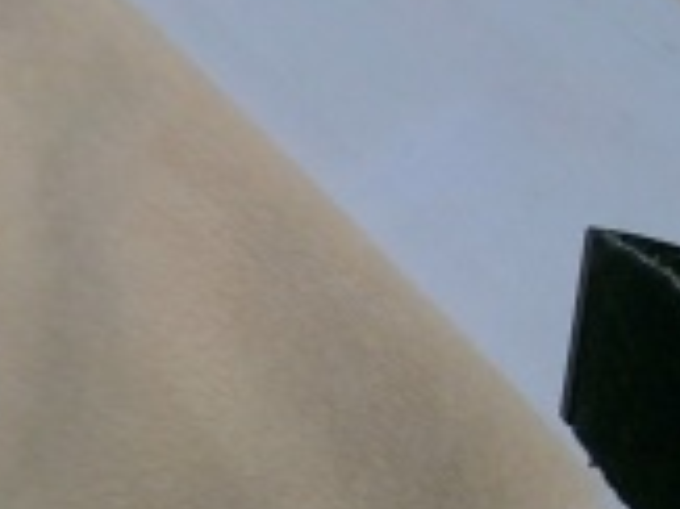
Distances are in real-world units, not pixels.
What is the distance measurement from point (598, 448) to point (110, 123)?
0.179 m

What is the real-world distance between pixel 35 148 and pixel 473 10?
14.1cm

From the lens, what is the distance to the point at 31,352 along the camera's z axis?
0.207 m

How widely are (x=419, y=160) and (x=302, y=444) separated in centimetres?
8.9

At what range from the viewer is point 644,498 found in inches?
3.82

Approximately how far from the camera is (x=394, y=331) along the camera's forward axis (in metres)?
0.223

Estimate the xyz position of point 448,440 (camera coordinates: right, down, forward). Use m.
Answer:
(0.023, 0.042, 0.210)

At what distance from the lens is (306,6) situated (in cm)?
28.4

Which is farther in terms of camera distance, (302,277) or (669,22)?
(669,22)

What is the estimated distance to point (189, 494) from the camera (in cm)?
19.4

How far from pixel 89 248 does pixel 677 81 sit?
177 mm

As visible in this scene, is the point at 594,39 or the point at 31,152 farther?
the point at 594,39

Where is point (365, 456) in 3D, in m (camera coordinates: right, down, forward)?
(0.005, 0.045, 0.205)

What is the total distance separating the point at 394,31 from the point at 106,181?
0.102 meters

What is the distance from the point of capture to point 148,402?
204mm

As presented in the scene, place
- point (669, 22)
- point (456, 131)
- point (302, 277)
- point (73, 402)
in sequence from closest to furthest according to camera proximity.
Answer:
1. point (73, 402)
2. point (302, 277)
3. point (456, 131)
4. point (669, 22)

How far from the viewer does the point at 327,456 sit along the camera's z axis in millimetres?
204

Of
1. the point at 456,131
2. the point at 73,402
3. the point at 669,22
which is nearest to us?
the point at 73,402

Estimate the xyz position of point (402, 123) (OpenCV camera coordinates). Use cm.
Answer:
(1.6, -3.7, 26.1)

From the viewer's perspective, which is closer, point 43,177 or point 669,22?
point 43,177

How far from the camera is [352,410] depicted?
0.691 ft

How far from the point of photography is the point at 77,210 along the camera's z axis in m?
0.230

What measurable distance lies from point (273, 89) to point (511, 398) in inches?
4.27
